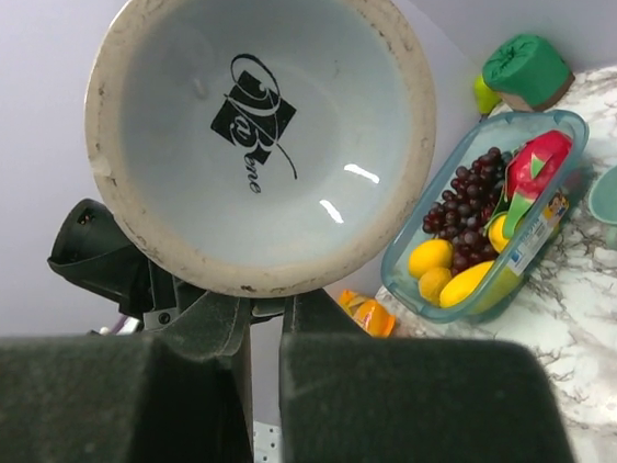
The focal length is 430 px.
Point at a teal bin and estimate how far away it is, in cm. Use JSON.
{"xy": [507, 130], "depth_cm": 75.5}
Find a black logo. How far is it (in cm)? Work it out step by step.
Position in the image: (252, 119)
Edge pixels: (229, 141), (288, 103)
Size in pixels = √((288 - 229)² + (141 - 103)²) = 70 px
Real size ≈ 1.7 cm
Depth = focal length × real size / size in pixels = 430 × 1.7 / 70 = 10.4 cm
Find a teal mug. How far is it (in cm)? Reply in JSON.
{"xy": [615, 192], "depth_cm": 53.7}
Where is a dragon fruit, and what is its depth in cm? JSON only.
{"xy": [537, 161], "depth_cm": 59.7}
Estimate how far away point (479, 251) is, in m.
0.66
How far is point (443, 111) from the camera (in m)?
0.93
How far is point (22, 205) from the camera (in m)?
0.69
